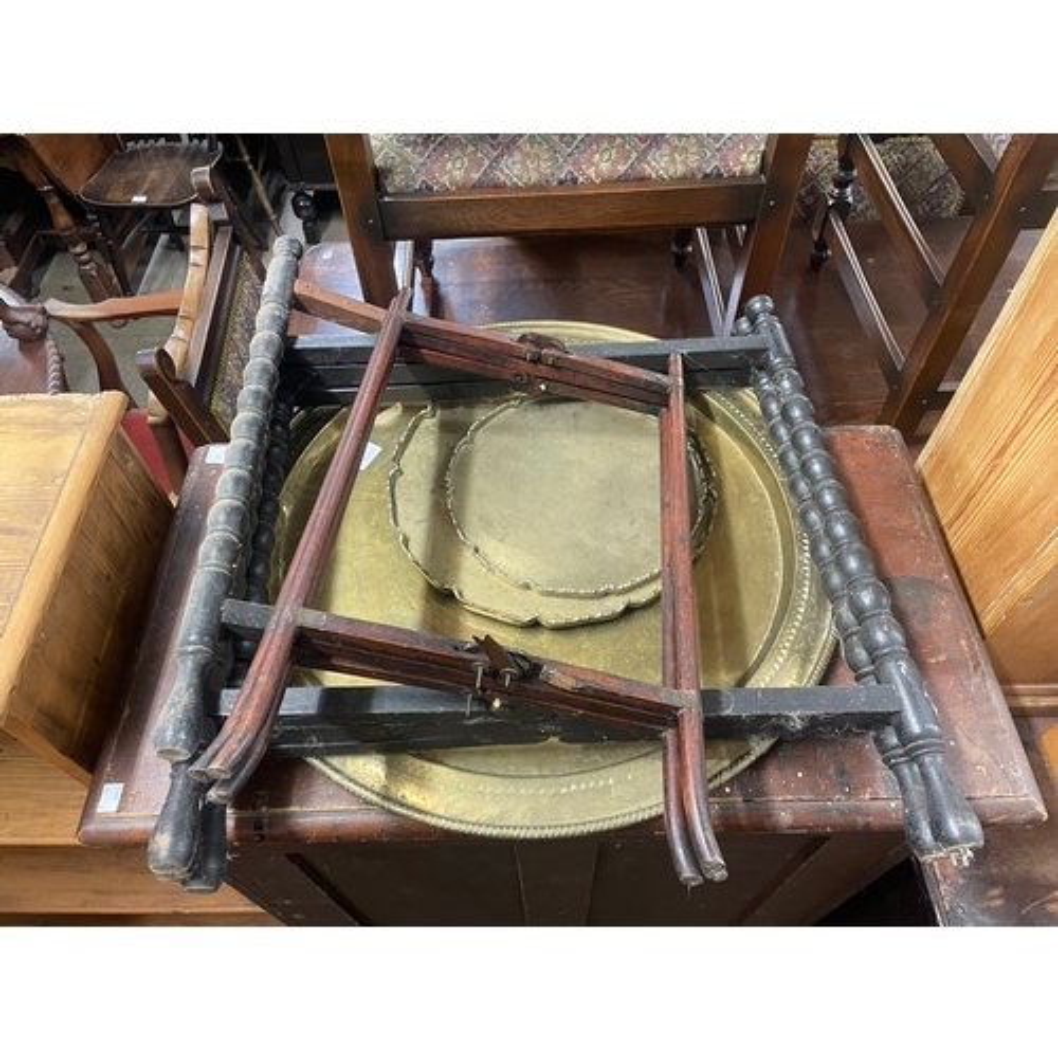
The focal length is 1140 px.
Input: Out of the wooden folding table frame seen at (485, 669) and the smaller brass tray seen at (538, 508), which is closer in?
Output: The wooden folding table frame is closer.
Input: For my depth test, please say which of the large round brass tray seen at (559, 775) and the dark wood table seen at (629, 868) is the farther object.
Output: Probably the dark wood table.
Input: Give me the range from the camera to pixel (771, 227). [centimeters]
Output: Around 179 centimetres.
Input: Between pixel (754, 248) and pixel (34, 458), which is at greater depth?
Output: The more distant is pixel (754, 248).
Input: how far is it the large round brass tray seen at (559, 775) to the dark wood table seen at (629, 868)
[centimeters]
Output: Around 26 centimetres, point to point.
Input: How far away does pixel (976, 183) sit from the point where this was shot in centimeters?
Output: Depth: 167 centimetres.
Input: Tell me how far it is between the smaller brass tray seen at (538, 508) and the wooden folding table frame seen at (485, 669). [centimeters]
Output: My estimate is 30 centimetres.
Input: So how far is pixel (976, 183) from pixel (34, 458) in centimeters?
Output: Somewhere around 133 centimetres.
